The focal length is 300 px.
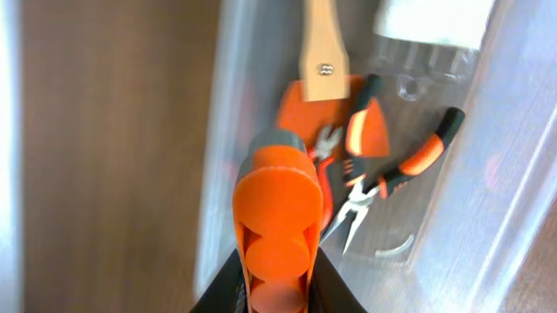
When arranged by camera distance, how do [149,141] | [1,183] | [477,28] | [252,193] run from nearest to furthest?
[252,193], [477,28], [149,141], [1,183]

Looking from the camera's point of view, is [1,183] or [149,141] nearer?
[149,141]

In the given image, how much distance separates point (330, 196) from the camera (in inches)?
10.58

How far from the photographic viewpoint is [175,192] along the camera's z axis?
1.021 feet

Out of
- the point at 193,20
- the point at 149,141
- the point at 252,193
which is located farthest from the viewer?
the point at 149,141

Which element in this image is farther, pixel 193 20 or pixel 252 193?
pixel 193 20

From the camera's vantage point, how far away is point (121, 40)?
28.1 centimetres

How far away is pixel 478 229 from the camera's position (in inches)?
10.32

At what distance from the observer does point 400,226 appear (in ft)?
0.902

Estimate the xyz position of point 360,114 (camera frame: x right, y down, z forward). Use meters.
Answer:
(0.066, -0.034, 0.239)

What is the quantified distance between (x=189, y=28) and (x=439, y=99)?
8.79 inches

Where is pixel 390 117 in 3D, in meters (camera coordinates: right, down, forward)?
(0.095, -0.033, 0.252)

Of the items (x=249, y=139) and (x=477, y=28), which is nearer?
(x=477, y=28)

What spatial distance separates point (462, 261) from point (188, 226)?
0.271 metres

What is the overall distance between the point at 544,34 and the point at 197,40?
0.900 feet

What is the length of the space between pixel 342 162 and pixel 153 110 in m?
0.188

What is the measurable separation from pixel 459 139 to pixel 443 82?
50mm

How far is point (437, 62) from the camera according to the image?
23.5 cm

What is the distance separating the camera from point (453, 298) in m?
0.283

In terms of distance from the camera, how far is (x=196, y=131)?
28.9 cm

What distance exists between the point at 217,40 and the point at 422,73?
0.175 meters

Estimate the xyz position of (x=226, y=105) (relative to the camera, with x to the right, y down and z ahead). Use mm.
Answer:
(-48, -47, 277)

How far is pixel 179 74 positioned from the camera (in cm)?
27.8
